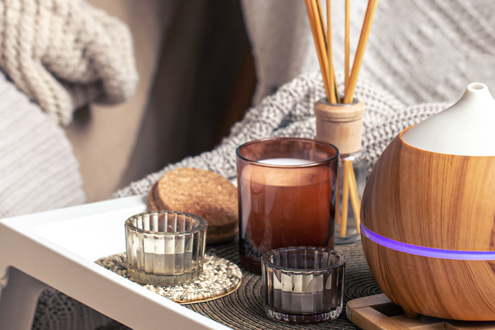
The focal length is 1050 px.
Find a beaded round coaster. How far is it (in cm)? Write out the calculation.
Pixel: (193, 290)
Edges: (95, 261), (241, 283)
Apparent span = sqrt((241 - 95)^2 + (283 - 261)^2) = 148 px
Physical span: about 11.7 cm
Distance from the camera = focal length * physical span / apparent span = 1050 * 11.7 / 148 = 83.0 cm
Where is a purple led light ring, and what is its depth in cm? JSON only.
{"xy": [471, 253], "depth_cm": 70.8}
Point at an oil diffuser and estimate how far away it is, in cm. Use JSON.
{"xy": [475, 215], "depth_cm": 70.4}
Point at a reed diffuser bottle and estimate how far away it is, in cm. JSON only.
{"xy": [340, 103], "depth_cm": 89.2}
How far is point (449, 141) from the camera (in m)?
0.725
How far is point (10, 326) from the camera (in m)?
0.940
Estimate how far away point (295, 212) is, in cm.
84.2
